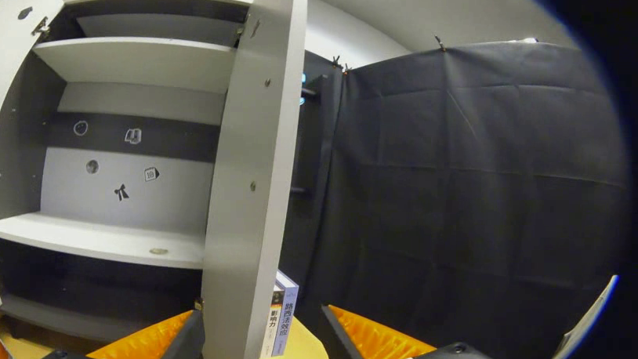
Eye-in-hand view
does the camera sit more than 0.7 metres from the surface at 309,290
Yes
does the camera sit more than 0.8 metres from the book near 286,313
No
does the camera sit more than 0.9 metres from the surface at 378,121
Yes
